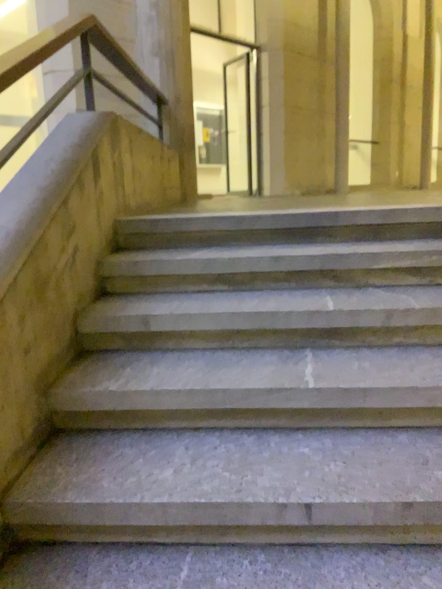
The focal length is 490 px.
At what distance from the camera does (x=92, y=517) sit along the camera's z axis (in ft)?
4.06

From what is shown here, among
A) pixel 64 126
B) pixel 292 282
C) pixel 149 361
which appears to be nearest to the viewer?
pixel 149 361

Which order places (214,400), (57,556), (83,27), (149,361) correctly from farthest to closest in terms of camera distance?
1. (83,27)
2. (149,361)
3. (214,400)
4. (57,556)

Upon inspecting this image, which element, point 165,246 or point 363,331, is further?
point 165,246

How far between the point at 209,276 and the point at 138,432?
76cm

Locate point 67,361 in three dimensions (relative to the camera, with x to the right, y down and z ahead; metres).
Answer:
(-0.53, 0.25, 1.71)

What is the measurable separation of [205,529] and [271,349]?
68 cm

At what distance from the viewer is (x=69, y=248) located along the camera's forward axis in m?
1.78

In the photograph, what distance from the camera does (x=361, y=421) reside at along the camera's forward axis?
4.94ft

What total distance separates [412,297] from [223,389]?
78 centimetres

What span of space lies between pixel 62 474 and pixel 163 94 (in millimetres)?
4080

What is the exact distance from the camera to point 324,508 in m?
1.19

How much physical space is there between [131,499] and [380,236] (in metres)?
1.63

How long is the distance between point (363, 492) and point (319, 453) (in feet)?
0.62

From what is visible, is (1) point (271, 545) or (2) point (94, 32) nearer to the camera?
(1) point (271, 545)

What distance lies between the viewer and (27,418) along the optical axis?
139 cm

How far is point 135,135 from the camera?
287cm

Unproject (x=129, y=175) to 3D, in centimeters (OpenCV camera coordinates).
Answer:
(-50, -62, 268)

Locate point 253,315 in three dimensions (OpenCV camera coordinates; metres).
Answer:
(0.12, 0.10, 1.77)

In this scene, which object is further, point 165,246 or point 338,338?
point 165,246

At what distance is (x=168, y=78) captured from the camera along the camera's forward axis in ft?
15.5

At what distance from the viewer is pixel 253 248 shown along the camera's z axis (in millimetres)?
2203

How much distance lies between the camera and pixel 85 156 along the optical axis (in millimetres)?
2037
